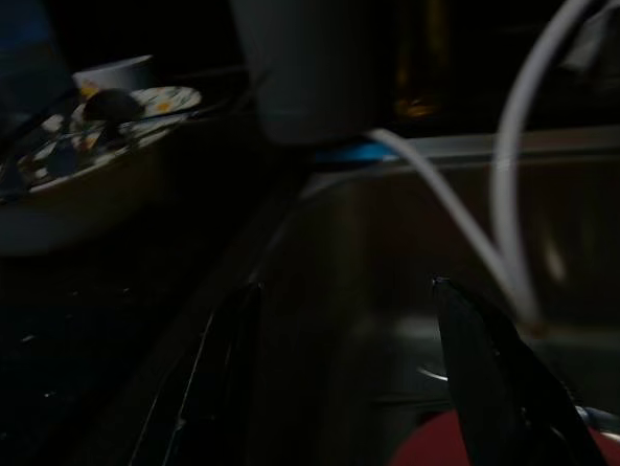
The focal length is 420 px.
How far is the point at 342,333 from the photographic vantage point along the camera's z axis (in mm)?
396

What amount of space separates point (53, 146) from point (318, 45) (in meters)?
0.192

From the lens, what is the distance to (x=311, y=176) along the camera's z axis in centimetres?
37.0

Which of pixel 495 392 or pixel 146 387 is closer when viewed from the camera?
pixel 495 392

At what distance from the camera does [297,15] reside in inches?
11.89

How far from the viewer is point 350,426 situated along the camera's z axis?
0.353m

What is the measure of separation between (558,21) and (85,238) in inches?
12.07

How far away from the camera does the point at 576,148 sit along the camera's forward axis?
30.1cm

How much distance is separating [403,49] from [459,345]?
0.315m

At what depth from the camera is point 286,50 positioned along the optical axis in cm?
31.3

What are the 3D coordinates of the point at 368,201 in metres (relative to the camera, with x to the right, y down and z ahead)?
(0.049, -0.028, 0.361)

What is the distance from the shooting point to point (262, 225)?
31.1 cm

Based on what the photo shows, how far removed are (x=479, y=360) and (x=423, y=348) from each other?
33.5cm

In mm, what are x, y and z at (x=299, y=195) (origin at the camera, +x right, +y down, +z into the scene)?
(-9, -32, 356)

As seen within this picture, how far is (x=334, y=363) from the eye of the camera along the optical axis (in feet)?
1.262

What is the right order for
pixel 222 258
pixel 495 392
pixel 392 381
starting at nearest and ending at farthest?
pixel 495 392
pixel 222 258
pixel 392 381

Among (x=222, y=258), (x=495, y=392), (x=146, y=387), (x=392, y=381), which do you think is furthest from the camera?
(x=392, y=381)

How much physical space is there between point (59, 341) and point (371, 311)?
278 mm

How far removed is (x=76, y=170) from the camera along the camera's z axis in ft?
0.766

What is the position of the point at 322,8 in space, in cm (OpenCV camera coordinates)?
(0.9, -16.2, 30.5)

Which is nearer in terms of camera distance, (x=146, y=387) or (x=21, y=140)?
(x=146, y=387)

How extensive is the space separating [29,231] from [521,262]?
0.978 feet
